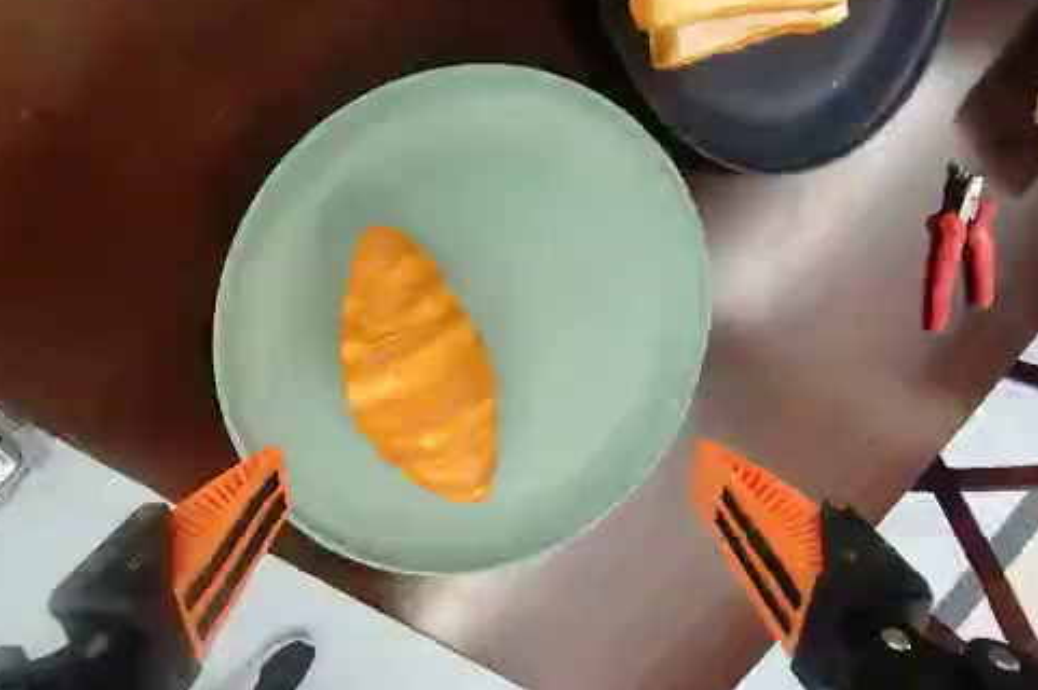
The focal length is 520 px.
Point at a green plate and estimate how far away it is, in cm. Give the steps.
Position in the image: (590, 320)
Edge pixels: (460, 67), (460, 572)
Size in the image = 572 − 67 = 505 px
Physical size ≈ 25.1 cm
Depth = focal length × physical size / size in the image = 520 × 25.1 / 505 = 25.8 cm
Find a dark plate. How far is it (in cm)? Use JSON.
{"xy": [795, 115], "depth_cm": 29.4}
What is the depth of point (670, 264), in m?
0.284
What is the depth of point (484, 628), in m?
0.327
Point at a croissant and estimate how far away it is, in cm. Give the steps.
Position in the image: (421, 365)
Edge pixels: (416, 242), (416, 484)
Size in the image = 484 − 242 = 242 px
Physical size ≈ 11.0 cm
Depth = focal length × physical size / size in the image = 520 × 11.0 / 242 = 23.6 cm
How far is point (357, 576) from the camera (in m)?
0.285
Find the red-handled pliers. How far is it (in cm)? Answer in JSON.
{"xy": [946, 266], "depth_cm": 37.3}
